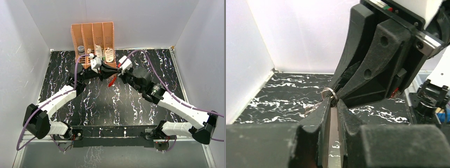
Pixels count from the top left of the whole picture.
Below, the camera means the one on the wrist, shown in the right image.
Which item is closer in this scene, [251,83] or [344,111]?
[344,111]

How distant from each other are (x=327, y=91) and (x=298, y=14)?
0.598 meters

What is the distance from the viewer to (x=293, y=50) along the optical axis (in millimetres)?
765

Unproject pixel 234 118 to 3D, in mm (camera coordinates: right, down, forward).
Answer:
(-432, 146, 583)

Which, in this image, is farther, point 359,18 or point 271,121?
point 271,121

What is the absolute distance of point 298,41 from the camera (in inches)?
28.38

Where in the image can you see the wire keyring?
[326,90]

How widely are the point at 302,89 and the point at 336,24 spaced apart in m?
0.350

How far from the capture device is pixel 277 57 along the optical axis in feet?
2.687

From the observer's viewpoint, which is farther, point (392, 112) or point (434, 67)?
point (434, 67)

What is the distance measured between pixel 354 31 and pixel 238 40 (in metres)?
0.688

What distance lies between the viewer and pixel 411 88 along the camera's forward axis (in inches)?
24.53

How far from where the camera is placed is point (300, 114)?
568 millimetres

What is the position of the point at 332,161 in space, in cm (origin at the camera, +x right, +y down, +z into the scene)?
(-0.9, 23.3, 41.7)

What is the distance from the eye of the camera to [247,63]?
26.58 inches

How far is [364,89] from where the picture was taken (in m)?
0.156

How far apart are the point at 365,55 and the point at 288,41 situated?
26.96 inches

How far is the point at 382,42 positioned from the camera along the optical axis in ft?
0.345
